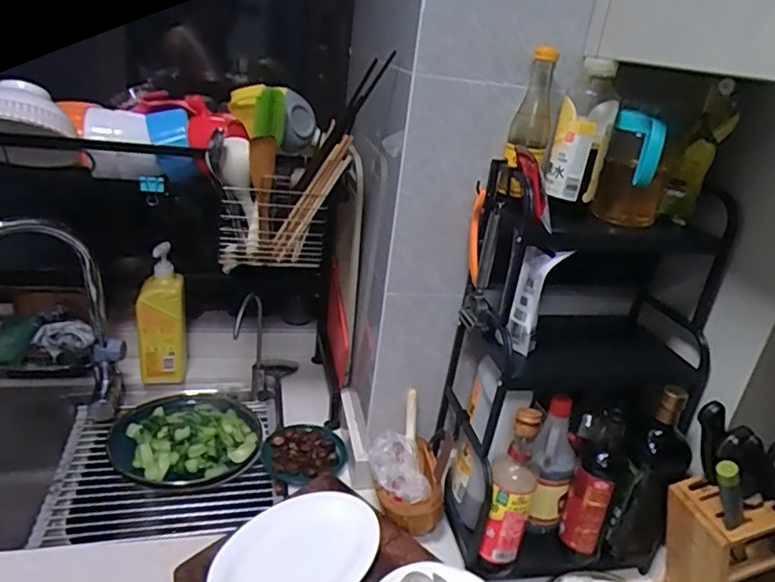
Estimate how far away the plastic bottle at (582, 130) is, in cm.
74.7
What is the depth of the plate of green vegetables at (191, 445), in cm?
104.2
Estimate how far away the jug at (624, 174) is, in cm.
74.5
